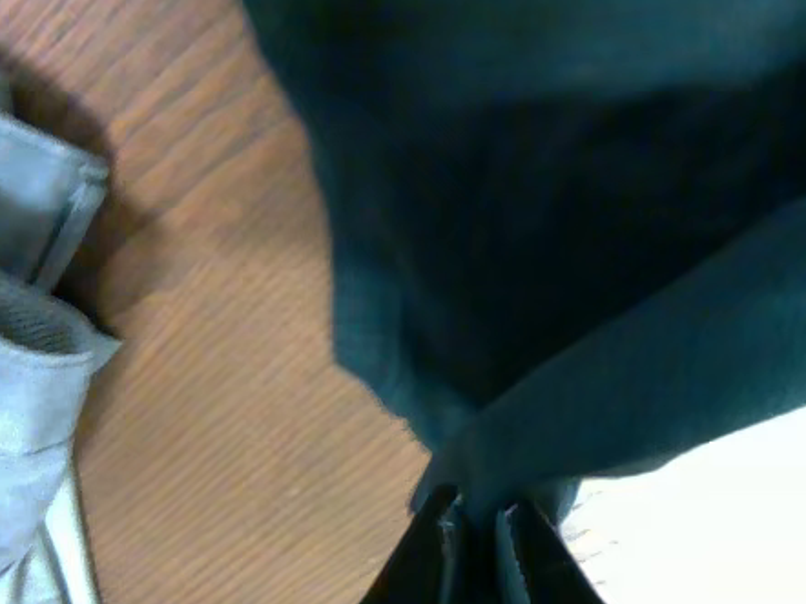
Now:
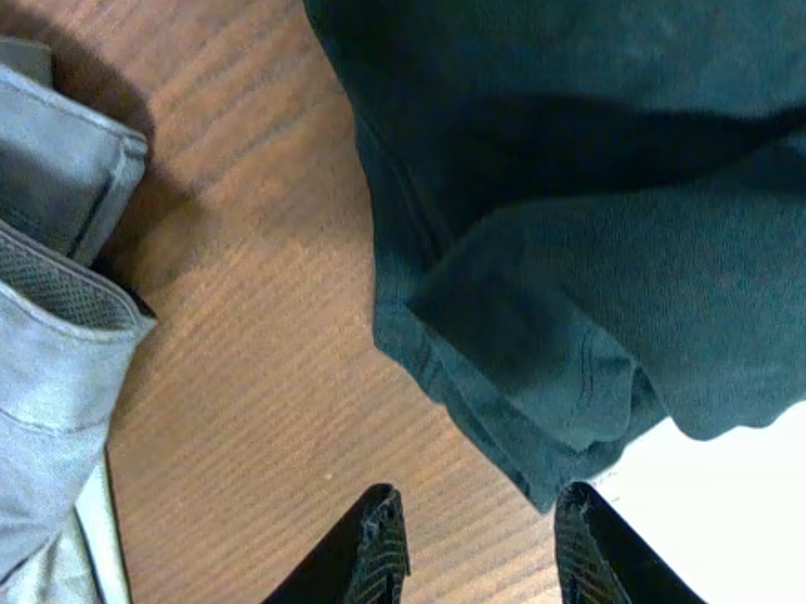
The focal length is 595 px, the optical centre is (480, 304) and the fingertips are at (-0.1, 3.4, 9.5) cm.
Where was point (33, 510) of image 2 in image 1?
out of view
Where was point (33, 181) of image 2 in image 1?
out of view
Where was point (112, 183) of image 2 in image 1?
[71, 209]
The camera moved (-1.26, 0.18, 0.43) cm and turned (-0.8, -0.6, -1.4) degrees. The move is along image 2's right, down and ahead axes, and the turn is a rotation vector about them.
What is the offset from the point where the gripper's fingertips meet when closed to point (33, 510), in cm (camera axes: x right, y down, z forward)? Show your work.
In image 1: out of view, so can't triangulate
Estimated depth ≈ 17.0 cm
Right of the camera ≈ -13.0 cm
Down from the camera ≈ 6.0 cm
Offset = (right, down, depth) − fingertips = (-13.0, 6.0, 17.0) − (-0.1, 3.4, 9.5) = (-12.9, 2.6, 7.5) cm
Between the fingers? no
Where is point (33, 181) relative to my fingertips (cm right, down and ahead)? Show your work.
In image 1: out of view, so can't triangulate
Estimated depth ≈ 17.6 cm
Right of the camera ≈ -13.4 cm
Down from the camera ≈ -3.7 cm
Offset = (right, down, depth) − fingertips = (-13.4, -3.7, 17.6) − (-0.1, 3.4, 9.5) = (-13.3, -7.1, 8.1) cm
Between the fingers? no
